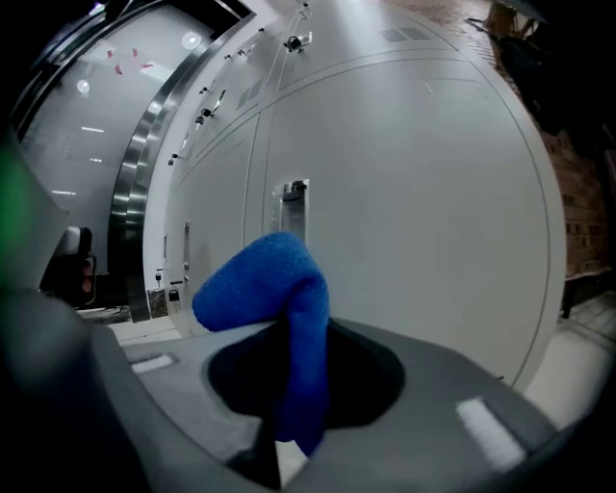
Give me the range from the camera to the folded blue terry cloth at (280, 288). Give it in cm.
8.3 centimetres.
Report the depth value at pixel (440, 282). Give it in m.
0.075 metres.
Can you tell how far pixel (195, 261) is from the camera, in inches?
9.5 inches.
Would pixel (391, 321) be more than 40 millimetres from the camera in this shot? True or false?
True.
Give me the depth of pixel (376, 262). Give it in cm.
9.7 centimetres.
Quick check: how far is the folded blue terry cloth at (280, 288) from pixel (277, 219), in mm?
79 millimetres.
